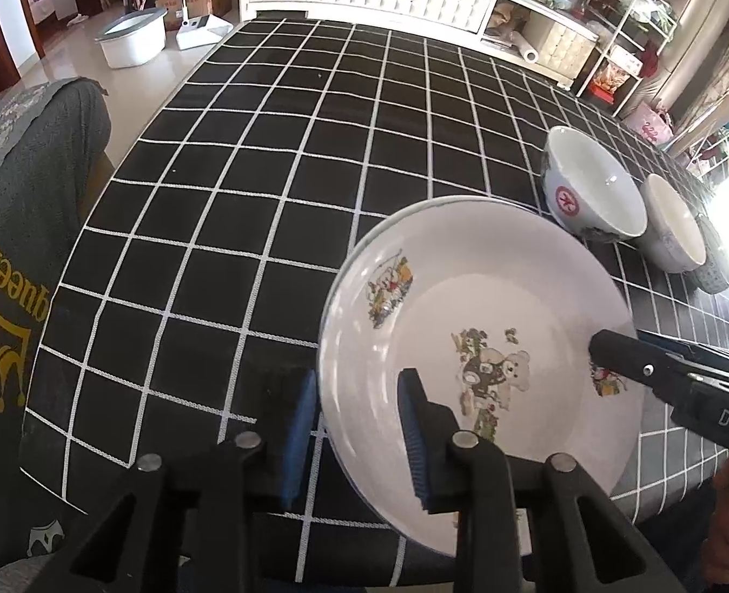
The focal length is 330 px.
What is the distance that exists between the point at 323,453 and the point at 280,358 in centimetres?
5.5

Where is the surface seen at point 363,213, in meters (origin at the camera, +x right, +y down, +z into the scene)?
(0.000, -0.055, 0.217)

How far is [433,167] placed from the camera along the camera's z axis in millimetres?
247

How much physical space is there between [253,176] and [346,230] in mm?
80

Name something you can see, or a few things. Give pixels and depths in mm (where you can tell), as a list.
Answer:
- red-marked bowl (591, 191): 247 mm
- bear plate (479, 355): 165 mm
- cream bowl (671, 234)
- checked tablecloth (241, 209): 204 mm

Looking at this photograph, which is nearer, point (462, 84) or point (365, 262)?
point (365, 262)

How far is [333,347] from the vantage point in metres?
0.13

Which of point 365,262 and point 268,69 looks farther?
point 268,69

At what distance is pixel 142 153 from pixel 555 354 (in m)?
0.33

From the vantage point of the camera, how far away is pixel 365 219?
0.21 m

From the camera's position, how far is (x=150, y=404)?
0.15m

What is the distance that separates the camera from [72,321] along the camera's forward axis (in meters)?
0.15

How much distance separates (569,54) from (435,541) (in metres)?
1.96

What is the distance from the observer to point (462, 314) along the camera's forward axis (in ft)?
0.56

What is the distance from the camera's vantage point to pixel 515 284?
17.9 cm

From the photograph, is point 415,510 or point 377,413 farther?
point 377,413

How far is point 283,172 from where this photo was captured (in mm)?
221

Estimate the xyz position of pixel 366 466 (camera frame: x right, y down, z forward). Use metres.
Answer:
(0.001, 0.066, 0.117)
